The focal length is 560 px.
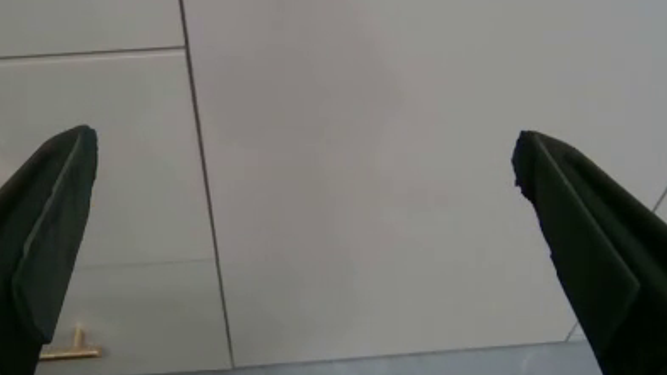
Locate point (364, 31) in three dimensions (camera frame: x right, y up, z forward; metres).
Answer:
(0.018, 0.096, 0.341)

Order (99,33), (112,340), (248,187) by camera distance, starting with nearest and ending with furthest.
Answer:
(99,33) < (248,187) < (112,340)

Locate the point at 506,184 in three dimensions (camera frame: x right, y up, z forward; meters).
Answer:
(0.142, 0.003, 0.480)

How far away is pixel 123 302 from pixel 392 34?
376 millimetres

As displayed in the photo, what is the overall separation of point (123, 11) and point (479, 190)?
0.317 metres

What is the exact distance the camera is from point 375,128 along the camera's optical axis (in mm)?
406

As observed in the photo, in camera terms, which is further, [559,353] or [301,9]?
[559,353]

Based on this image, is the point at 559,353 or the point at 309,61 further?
the point at 559,353

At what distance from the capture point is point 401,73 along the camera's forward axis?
0.370 meters

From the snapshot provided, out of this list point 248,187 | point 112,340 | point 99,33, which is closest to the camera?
point 99,33

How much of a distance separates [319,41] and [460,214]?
23.0 cm

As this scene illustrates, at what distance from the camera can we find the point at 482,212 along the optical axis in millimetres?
507

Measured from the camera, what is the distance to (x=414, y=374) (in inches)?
29.63

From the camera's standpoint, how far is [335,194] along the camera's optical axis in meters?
0.456

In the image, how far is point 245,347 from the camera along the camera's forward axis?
25.19 inches

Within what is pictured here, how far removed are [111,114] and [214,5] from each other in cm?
10.9

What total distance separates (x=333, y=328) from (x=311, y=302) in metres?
0.067

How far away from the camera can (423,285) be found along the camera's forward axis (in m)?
0.589

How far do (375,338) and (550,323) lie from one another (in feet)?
0.690

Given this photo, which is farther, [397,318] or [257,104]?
[397,318]

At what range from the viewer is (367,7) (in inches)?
12.89

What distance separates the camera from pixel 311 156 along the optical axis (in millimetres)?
419

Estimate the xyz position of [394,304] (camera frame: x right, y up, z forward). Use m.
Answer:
(0.063, -0.125, 0.611)
